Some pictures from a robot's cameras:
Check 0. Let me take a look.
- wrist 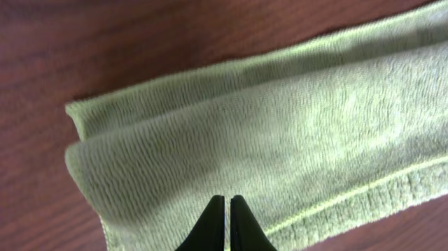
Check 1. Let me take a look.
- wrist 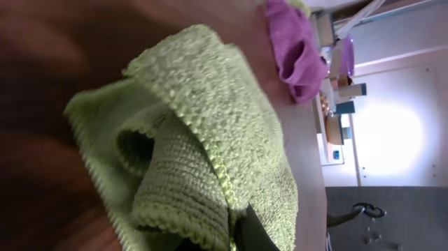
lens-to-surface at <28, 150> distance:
8 cm
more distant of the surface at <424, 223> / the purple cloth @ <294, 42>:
The surface at <424, 223>
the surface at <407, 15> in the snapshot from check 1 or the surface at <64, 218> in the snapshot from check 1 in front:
The surface at <64, 218> in the snapshot from check 1
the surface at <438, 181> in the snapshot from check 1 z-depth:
309 cm
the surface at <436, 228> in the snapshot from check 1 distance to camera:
282 cm
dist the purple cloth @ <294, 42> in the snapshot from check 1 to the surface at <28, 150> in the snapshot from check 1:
43 cm
